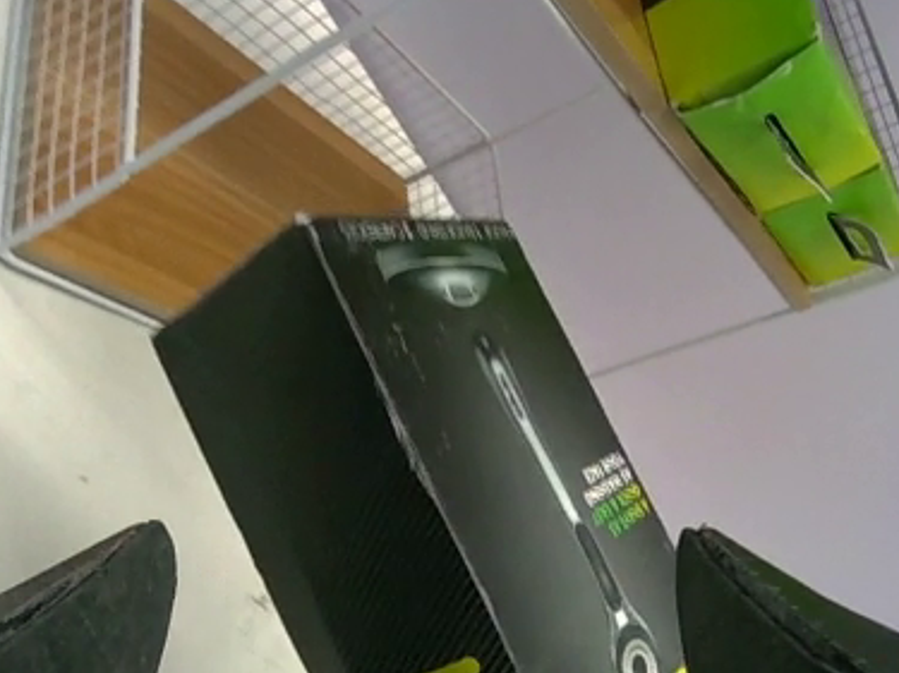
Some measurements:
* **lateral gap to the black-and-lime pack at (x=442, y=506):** right by 0.001 m
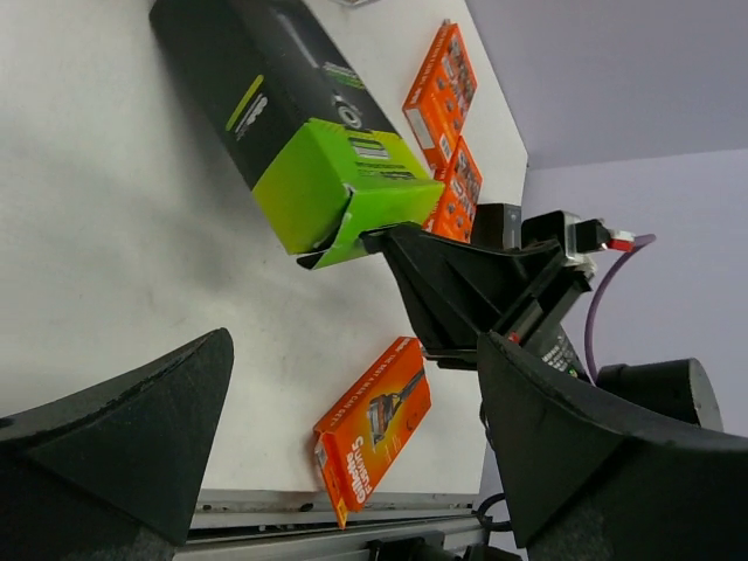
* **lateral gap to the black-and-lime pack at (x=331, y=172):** left by 0.016 m
